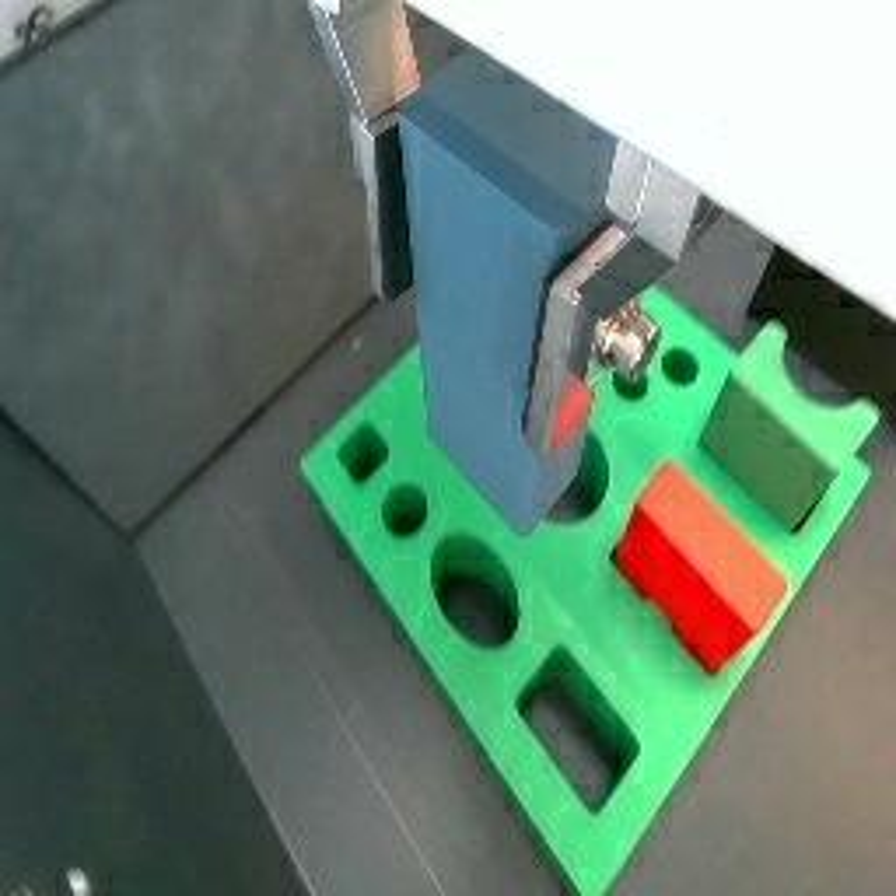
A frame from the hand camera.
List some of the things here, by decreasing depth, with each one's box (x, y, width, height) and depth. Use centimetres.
1. green board with holes: [301, 290, 567, 606]; 33.2 cm
2. green arch block: [700, 322, 178, 206]; 26.3 cm
3. red block: [616, 462, 172, 210]; 23.7 cm

